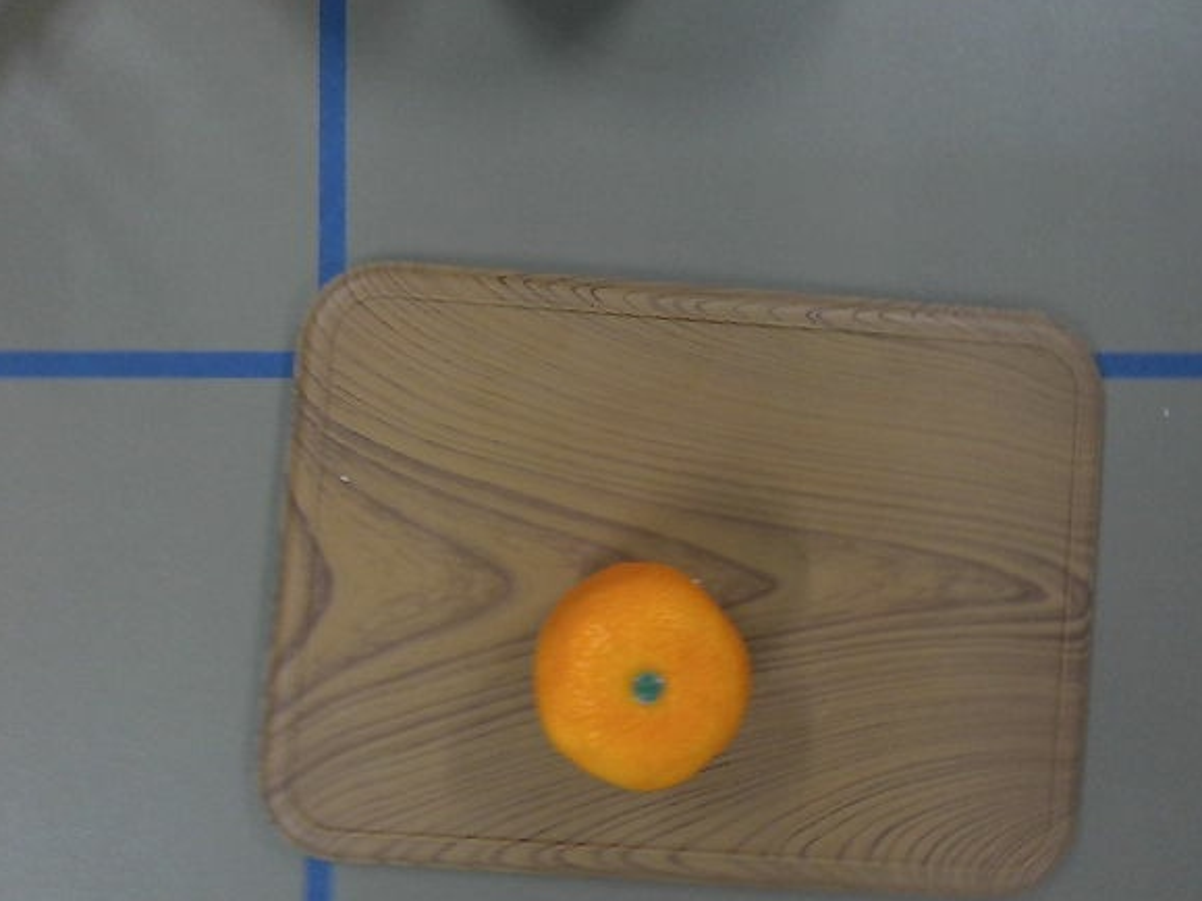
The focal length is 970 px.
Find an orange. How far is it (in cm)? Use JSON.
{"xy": [642, 665], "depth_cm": 30.9}
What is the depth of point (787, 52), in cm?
37.6
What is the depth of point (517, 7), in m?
0.372
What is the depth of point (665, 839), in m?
0.356
